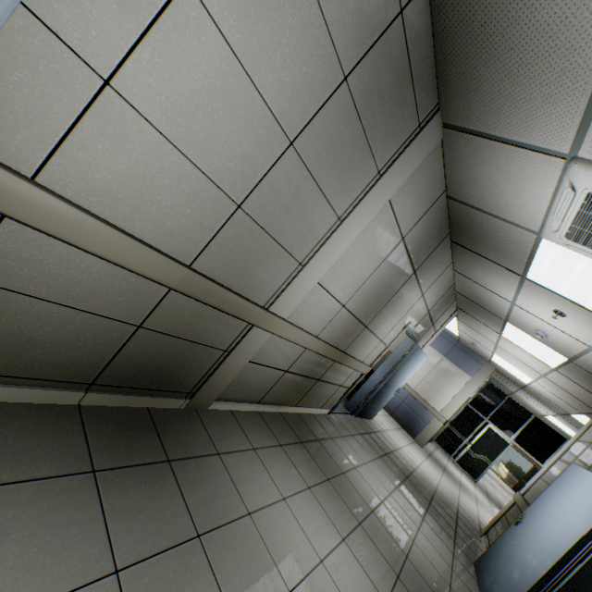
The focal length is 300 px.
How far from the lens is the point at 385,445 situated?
6285 millimetres

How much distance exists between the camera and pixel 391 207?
9.26ft

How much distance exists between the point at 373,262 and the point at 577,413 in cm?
728

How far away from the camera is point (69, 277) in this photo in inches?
57.1

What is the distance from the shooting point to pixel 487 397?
11.4 m

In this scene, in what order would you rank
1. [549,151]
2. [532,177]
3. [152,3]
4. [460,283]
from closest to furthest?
1. [152,3]
2. [549,151]
3. [532,177]
4. [460,283]

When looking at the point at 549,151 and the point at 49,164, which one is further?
the point at 549,151

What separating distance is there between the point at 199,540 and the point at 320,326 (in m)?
2.10

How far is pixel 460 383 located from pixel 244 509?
8.92m

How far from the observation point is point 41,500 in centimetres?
135

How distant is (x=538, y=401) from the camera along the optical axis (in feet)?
28.1

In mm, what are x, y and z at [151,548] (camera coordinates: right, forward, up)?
(-738, 1509, -1285)

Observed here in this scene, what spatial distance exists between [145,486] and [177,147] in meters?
1.90

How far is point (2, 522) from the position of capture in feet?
3.94

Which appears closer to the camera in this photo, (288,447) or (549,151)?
(549,151)

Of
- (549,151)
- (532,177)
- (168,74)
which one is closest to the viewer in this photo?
(168,74)

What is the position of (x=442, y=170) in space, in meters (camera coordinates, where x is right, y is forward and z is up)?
(1.48, 3.00, 1.27)

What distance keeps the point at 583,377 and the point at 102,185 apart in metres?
6.80

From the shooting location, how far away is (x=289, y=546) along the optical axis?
2.16 metres

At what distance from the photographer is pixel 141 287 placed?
1715 mm

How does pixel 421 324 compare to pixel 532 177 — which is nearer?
pixel 532 177

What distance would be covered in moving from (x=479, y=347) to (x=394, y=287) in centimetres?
592

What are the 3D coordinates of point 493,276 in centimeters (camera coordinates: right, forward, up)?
(274, 411, 28)
